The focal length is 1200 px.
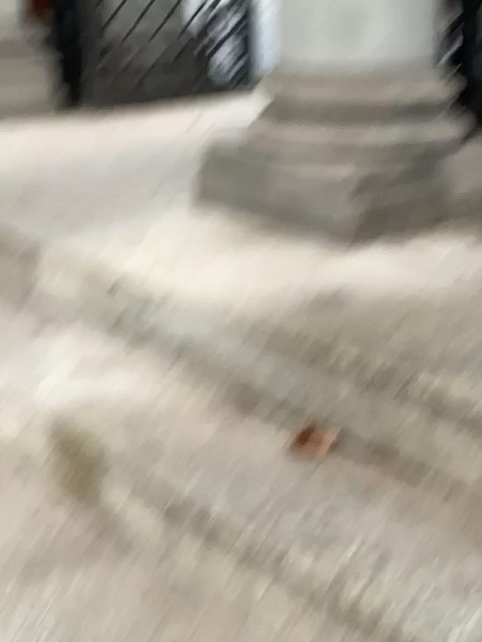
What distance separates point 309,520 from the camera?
1710mm

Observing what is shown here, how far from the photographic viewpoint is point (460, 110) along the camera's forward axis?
2932mm

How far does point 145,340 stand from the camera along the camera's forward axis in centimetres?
236

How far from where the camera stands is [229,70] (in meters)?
4.80

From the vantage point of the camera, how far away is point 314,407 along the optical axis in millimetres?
1986

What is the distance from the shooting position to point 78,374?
2.29 m

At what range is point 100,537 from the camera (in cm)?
197

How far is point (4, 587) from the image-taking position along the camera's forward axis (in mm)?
1848

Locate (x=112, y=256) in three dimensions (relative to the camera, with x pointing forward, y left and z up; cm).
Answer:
(266, 29, 14)

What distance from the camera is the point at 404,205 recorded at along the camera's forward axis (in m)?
2.65
